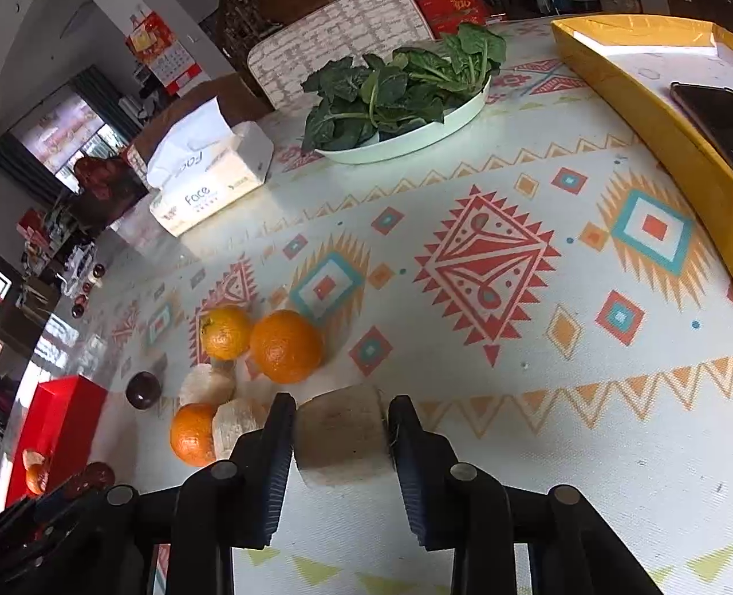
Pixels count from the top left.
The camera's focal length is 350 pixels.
Does the camera see the spot at pixel (276,557) from a shorter distance than the spot at pixel (173,342)? Yes or no? Answer: Yes
please estimate depth for the spot at pixel (325,128)
In centimeters, please. Answer: Approximately 25.9 cm
How far away does the spot at pixel (533,174) sit from the point where this was shot? In centimeters, please. Answer: Approximately 18.0 cm
